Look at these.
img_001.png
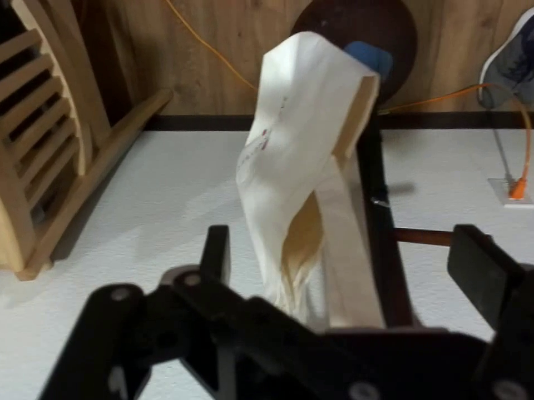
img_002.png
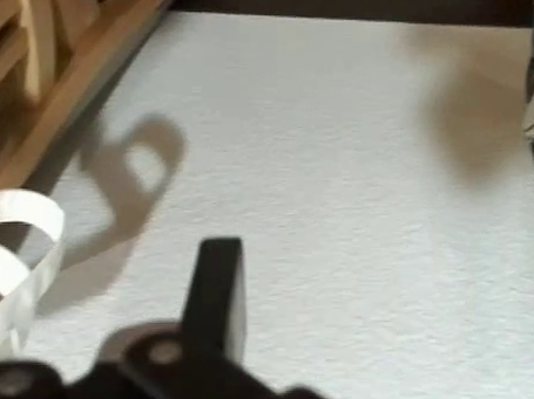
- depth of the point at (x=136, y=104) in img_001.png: 1.46 m
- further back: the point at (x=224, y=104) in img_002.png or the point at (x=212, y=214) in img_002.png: The point at (x=224, y=104) in img_002.png
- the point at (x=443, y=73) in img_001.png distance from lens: 1.30 m
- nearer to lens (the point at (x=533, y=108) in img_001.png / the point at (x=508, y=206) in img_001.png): The point at (x=508, y=206) in img_001.png
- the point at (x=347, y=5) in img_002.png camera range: 1.30 m
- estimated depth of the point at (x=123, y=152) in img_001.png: 1.23 m
